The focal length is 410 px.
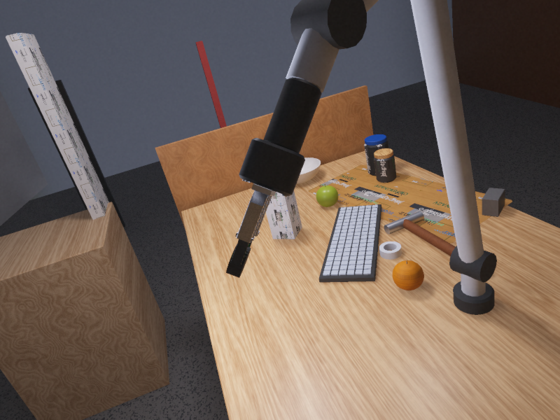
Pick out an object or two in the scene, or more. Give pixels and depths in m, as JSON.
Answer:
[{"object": "keyboard", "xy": [353, 245], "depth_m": 1.047}, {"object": "block", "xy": [493, 201], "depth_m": 1.033}, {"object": "jar", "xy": [385, 165], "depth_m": 1.342}, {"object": "hammer", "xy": [419, 231], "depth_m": 1.026}]

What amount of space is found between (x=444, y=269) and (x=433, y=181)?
0.470 meters

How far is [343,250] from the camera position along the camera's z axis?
1043 mm

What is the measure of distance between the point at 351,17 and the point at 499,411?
0.581 metres

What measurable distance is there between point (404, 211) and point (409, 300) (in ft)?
1.274

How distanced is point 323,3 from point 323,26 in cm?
2.1

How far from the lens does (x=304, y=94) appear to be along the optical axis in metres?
0.417

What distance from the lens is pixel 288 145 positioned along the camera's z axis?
0.420 meters

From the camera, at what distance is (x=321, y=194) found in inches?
50.28

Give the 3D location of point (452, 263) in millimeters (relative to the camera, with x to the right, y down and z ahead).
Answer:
(323, 100, 762)

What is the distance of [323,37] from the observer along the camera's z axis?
413 millimetres

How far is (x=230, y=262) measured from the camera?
1.407 ft

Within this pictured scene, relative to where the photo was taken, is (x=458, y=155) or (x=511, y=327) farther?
(x=511, y=327)

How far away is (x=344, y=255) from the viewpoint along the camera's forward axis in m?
1.017

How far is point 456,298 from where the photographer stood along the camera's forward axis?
0.782 meters

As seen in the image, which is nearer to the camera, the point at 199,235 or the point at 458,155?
the point at 458,155

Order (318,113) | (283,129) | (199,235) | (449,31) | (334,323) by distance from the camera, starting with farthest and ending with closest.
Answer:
(318,113), (199,235), (334,323), (449,31), (283,129)

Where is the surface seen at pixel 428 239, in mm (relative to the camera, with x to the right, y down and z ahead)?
(363, 73, 997)
